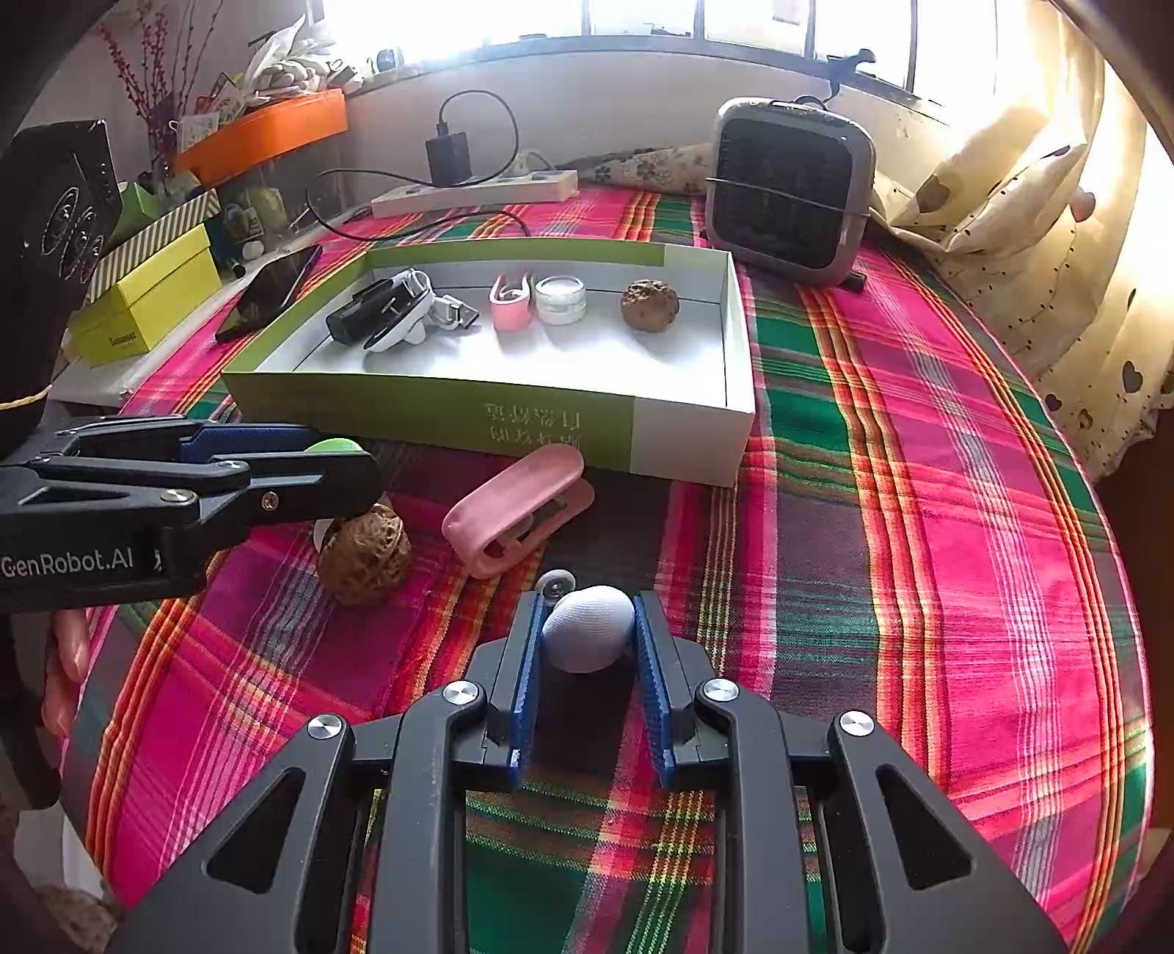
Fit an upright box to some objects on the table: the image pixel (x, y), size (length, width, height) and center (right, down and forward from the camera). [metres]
pink plastic clip: [501, 522]; [0.047, 0.017, 0.024]; [-0.020, 0.012, 0.138] m

